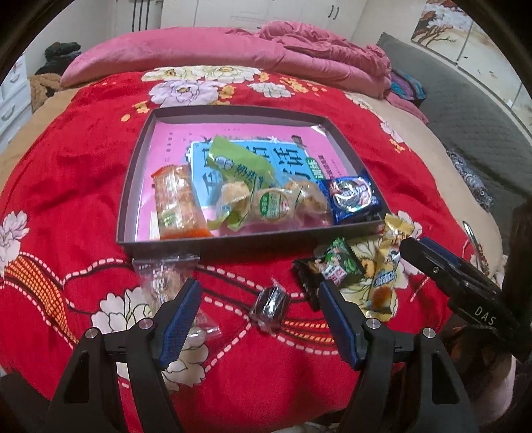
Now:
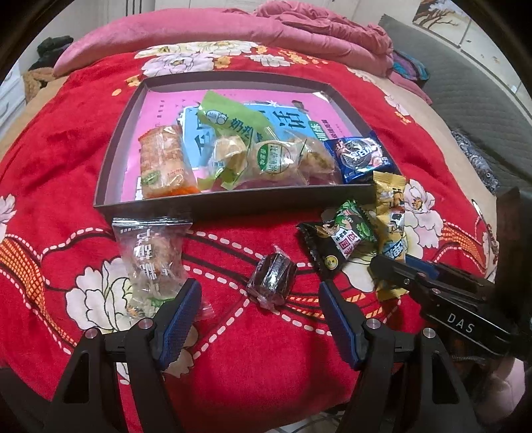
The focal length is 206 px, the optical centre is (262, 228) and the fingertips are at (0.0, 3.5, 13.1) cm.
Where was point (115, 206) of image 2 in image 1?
[135, 244]
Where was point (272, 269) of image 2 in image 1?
[271, 299]
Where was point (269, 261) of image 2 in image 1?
[268, 292]
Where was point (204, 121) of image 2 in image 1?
[212, 166]
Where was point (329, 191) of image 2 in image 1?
[321, 231]
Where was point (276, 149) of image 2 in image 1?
[276, 196]
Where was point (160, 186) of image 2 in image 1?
[176, 227]
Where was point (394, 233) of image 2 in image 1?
[388, 264]
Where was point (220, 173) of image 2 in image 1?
[227, 217]
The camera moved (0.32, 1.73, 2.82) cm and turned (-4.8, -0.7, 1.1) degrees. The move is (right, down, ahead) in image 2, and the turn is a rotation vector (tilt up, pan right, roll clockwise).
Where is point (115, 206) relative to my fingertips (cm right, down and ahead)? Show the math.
In image 1: (135, 244)
Lens distortion: too large to triangulate
Depth by eye ≈ 11.4 cm
Right of the camera ≈ -10.0 cm
Down from the camera ≈ -1.5 cm
Offset = (right, down, depth) − fingertips = (-10.0, -1.5, 11.4) − (0.0, 3.5, 13.1) = (-10.0, -5.0, -1.7) cm
Between the fingers? no
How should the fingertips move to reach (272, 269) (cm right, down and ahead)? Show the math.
In image 1: (271, 299)
Lens distortion: too large to triangulate
Depth by eye ≈ 13.4 cm
Right of the camera = (x − centre x) × depth / focal length = (272 − 262) × 13.4 / 206 = 0.7 cm
Down from the camera = (y − centre y) × depth / focal length = (269 − 228) × 13.4 / 206 = 2.7 cm
Offset = (right, down, depth) − fingertips = (0.7, 2.7, 13.4) − (0.0, 3.5, 13.1) = (0.7, -0.8, 0.3) cm
Between the fingers? maybe
